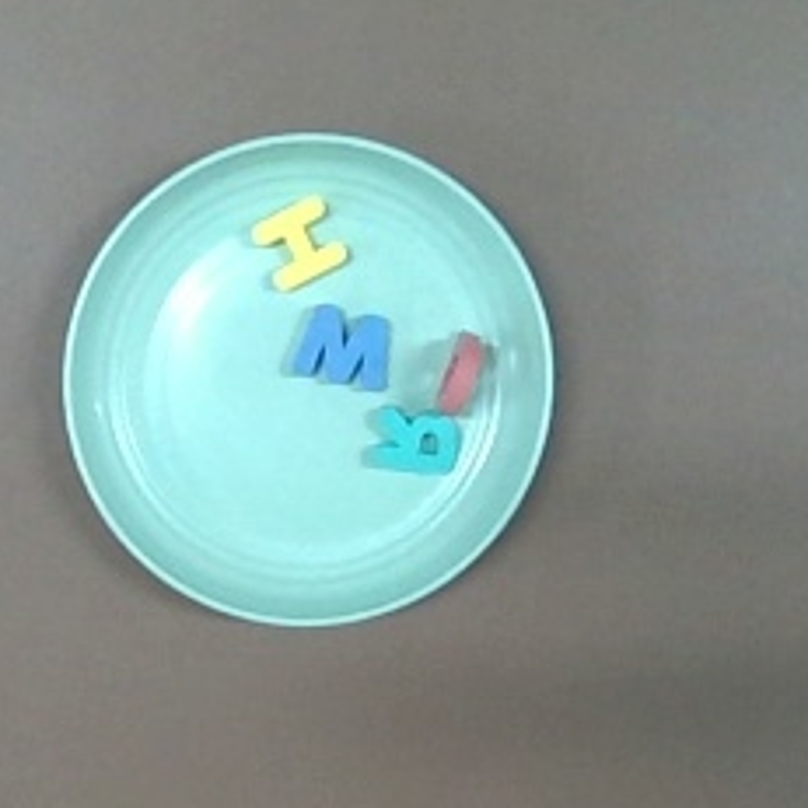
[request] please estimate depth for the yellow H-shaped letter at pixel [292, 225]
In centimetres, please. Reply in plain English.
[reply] The range from the camera to the yellow H-shaped letter at pixel [292, 225] is 56.1 cm.
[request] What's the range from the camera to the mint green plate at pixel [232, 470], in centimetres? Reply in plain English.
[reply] The depth of the mint green plate at pixel [232, 470] is 58.3 cm.
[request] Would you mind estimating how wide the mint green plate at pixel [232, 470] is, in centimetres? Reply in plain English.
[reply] The real width of the mint green plate at pixel [232, 470] is roughly 19.9 cm.
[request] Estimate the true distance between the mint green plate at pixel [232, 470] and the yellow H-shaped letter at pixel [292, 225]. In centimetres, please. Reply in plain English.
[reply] The real-world distance between the mint green plate at pixel [232, 470] and the yellow H-shaped letter at pixel [292, 225] is approximately 10.5 cm.
